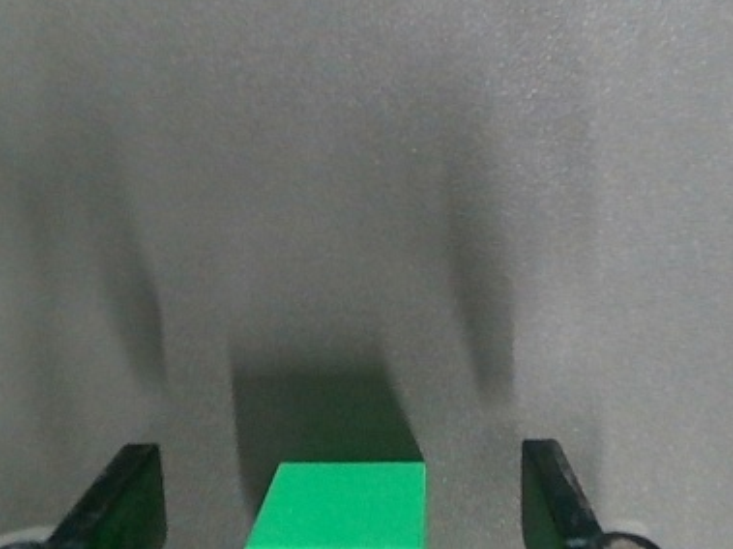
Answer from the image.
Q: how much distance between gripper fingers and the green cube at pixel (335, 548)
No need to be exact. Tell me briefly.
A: The green cube at pixel (335, 548) sits 3 centimetres from the gripper's fingertips.
